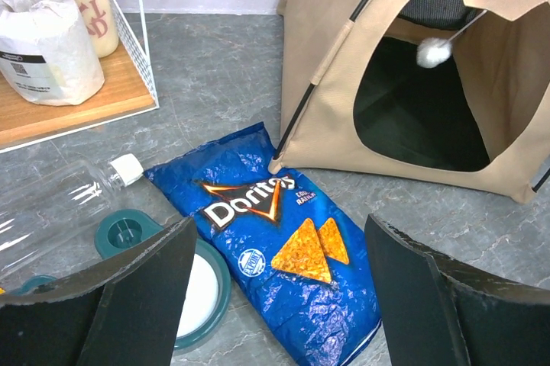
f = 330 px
How wide must the gripper open to fit around the white pom-pom at (x=435, y=47), in inches? A rough figure will do.
3in
The white pom-pom at (x=435, y=47) or the tent at (x=461, y=123), farther from camera?
The white pom-pom
In three-dimensional space, how far apart are the white pom-pom at (x=435, y=47) and the tent at (x=461, y=123), in inches? A rough figure will do.
8in
